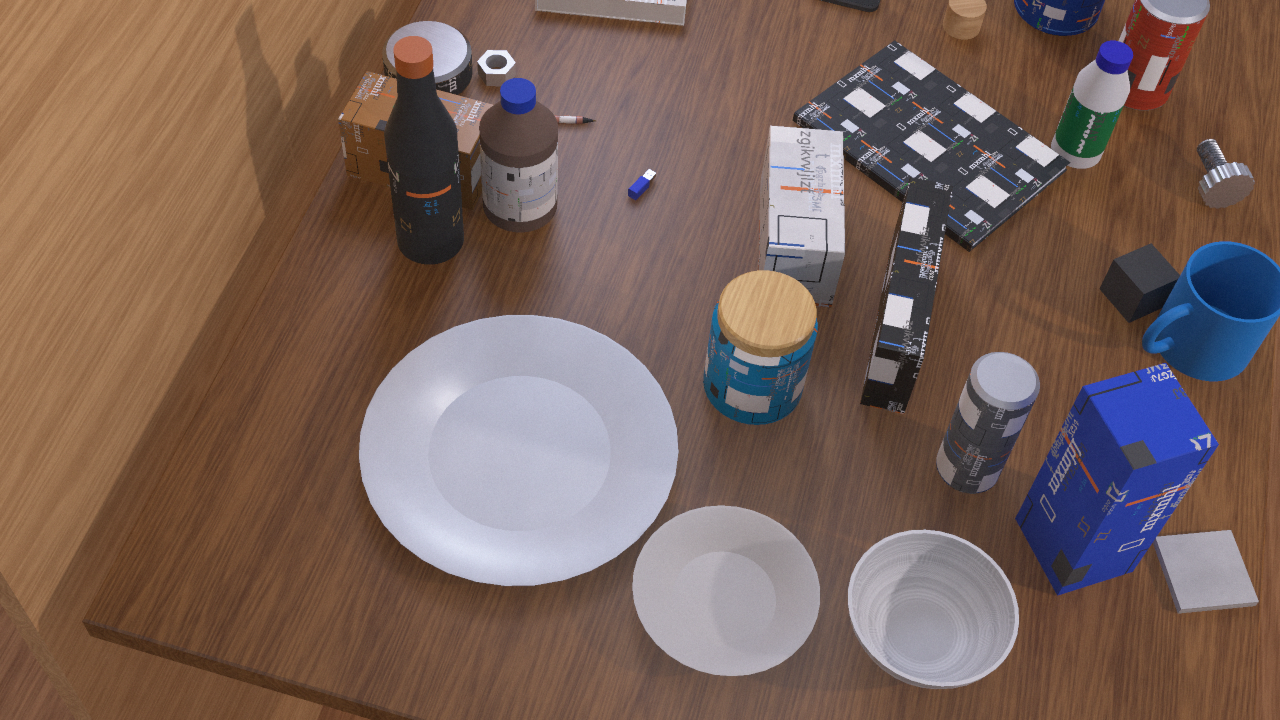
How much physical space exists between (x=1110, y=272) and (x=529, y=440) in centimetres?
53.9

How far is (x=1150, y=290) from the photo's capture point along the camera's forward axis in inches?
52.94

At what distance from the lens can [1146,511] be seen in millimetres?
1133

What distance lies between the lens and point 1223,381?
4.414 ft

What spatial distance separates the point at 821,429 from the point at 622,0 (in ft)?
1.693

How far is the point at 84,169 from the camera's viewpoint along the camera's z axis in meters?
1.069

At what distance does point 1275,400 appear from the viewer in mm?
2415

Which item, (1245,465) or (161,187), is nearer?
(161,187)

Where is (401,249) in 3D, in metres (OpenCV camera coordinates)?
(-0.212, -0.098, 1.376)

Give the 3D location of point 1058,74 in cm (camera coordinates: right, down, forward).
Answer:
(42.1, -28.7, 155.4)

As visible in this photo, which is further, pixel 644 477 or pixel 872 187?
pixel 872 187

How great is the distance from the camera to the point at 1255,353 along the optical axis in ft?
4.478

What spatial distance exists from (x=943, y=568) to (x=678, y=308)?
1.082 feet

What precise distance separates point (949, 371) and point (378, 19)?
68.5 cm

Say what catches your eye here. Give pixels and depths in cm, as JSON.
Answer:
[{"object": "book", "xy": [934, 140], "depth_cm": 147.7}, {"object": "can", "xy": [987, 422], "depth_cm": 117.9}]

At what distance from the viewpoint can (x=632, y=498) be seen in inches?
48.59

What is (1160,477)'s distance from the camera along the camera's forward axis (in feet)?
3.568

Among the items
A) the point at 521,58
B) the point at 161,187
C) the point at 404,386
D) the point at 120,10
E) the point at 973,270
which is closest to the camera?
the point at 120,10
